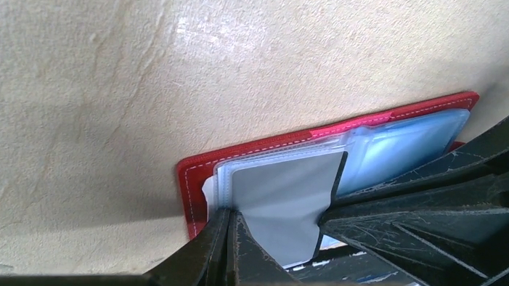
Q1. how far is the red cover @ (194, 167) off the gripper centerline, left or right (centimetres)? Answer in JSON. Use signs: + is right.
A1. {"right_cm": -1.2}

